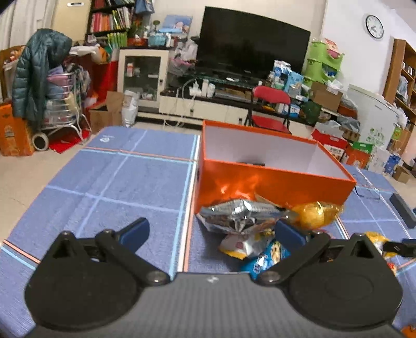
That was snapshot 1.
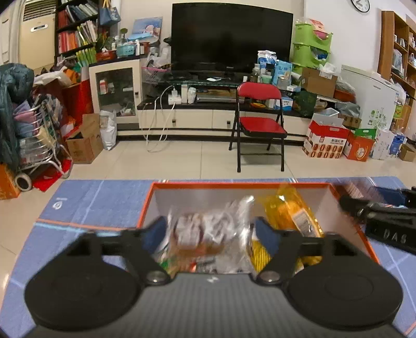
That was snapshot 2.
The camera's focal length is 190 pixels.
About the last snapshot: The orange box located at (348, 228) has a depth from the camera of 0.22 m.
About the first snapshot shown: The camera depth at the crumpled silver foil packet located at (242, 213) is 0.21 m.
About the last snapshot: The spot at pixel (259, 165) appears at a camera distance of 1.25 m.
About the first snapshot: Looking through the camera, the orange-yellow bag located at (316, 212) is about 0.24 m away.
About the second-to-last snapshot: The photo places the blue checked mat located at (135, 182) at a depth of 0.34 m.
